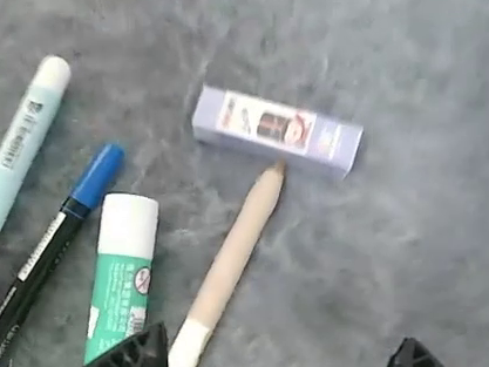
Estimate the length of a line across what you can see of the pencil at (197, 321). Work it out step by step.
True size ≈ 1.1 cm
Edges: (186, 316), (213, 329)
Apparent size = √((213 − 186)² + (329 − 316)²) = 30 px
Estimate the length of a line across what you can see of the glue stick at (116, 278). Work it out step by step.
True size ≈ 1.9 cm
Edges: (94, 276), (149, 283)
Apparent size = √((149 − 94)² + (283 − 276)²) = 55 px
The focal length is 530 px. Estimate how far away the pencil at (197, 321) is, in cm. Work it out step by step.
Depth = focal length × true size / apparent size = 530 × 1.1 / 30 = 19.4 cm
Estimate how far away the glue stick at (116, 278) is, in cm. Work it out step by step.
Depth = focal length × true size / apparent size = 530 × 1.9 / 55 = 18.3 cm
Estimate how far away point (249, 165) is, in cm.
20.5
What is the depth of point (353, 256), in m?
0.197
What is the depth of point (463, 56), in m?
0.213
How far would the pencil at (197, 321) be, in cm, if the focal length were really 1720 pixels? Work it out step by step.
Depth = focal length × true size / apparent size = 1720 × 1.1 / 30 = 63.1 cm
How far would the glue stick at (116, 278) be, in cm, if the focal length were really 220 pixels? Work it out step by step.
Depth = focal length × true size / apparent size = 220 × 1.9 / 55 = 7.6 cm
